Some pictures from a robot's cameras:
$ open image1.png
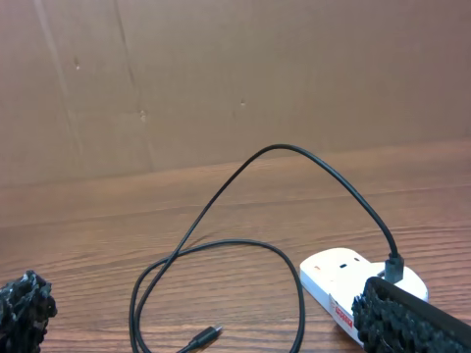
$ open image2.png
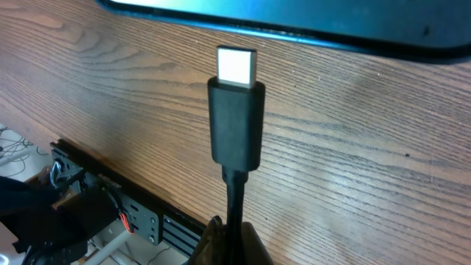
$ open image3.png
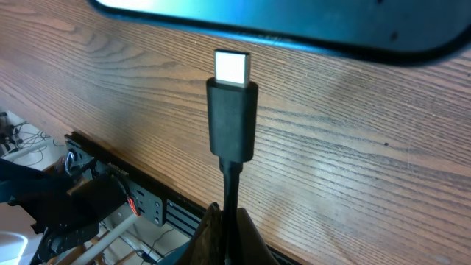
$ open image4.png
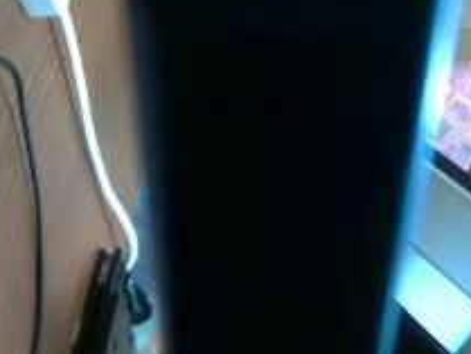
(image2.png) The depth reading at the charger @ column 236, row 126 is 3.0 in.
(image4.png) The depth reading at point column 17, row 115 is 18.8 in.
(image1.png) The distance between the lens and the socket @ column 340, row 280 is 11.9 in.
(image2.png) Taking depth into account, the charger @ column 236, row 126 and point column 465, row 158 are 7.8 in apart.
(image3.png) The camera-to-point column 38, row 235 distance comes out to 10.4 in.
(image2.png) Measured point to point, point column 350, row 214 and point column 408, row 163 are 2.9 in apart.
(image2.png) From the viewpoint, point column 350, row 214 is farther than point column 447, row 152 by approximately 2.2 in.
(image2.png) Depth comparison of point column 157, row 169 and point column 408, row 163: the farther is point column 157, row 169.
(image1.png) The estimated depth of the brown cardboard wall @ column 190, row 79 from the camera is 22.7 in.
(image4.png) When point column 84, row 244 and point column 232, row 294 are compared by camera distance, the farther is point column 84, row 244.
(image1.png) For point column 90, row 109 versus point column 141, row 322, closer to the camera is point column 141, row 322.
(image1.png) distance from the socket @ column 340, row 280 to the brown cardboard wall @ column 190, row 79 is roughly 16.7 in
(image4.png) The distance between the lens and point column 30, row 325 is 19.4 in.
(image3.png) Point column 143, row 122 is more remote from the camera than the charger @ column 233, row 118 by 10.9 in.
